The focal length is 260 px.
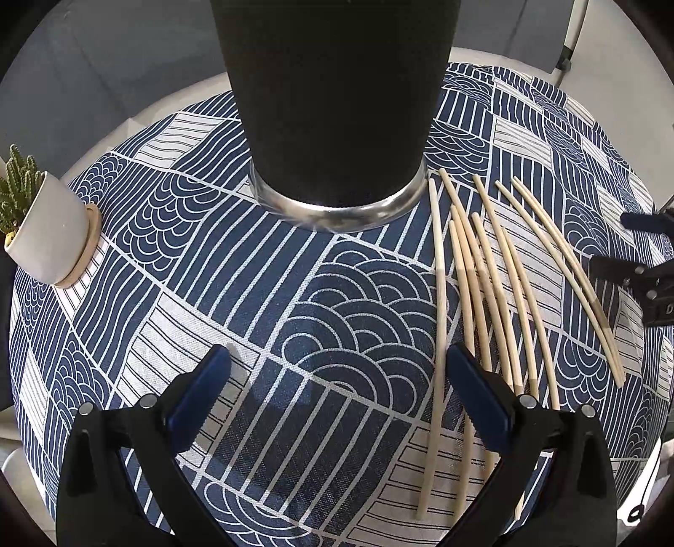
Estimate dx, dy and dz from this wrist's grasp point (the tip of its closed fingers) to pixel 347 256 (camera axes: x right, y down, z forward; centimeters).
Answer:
(0.7, -4.4, 0.5)

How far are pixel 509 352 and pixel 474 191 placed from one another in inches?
4.27

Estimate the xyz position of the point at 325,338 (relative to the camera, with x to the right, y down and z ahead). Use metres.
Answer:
(-0.004, 0.030, 0.118)

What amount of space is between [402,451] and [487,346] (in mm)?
66

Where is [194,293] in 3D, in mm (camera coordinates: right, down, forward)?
(-77, 10, 128)

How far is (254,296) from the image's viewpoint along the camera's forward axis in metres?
0.13

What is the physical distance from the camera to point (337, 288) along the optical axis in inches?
5.05

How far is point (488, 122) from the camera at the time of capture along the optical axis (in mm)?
194

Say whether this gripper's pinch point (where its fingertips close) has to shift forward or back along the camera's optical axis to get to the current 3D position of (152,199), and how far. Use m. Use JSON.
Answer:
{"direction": "forward", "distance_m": 0.027}

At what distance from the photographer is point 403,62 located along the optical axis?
6.6 cm

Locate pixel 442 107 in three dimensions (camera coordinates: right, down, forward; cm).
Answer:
(10.5, -16.4, 20.0)

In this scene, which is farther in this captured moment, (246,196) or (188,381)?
(246,196)

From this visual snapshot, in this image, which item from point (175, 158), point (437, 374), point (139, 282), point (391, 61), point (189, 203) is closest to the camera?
point (391, 61)

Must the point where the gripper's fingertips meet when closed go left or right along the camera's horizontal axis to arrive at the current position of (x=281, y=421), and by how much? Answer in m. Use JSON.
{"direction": "left", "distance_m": 0.024}

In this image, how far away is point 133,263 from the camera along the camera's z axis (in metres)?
0.14

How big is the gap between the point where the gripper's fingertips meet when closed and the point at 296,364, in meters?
0.03

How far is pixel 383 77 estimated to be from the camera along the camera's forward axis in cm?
7.0

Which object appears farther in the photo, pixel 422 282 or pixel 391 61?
pixel 422 282

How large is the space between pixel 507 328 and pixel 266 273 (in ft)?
0.43

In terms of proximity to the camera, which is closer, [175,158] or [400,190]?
[400,190]

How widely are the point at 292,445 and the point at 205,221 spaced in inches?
5.36

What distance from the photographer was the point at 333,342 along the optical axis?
0.12m

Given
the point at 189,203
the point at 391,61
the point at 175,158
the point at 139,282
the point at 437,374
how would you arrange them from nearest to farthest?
the point at 391,61 < the point at 437,374 < the point at 139,282 < the point at 189,203 < the point at 175,158

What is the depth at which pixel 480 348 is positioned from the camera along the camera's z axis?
11.4 cm

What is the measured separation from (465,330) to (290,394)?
0.296 ft

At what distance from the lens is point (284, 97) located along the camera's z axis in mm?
79

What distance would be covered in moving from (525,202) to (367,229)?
5.19 inches
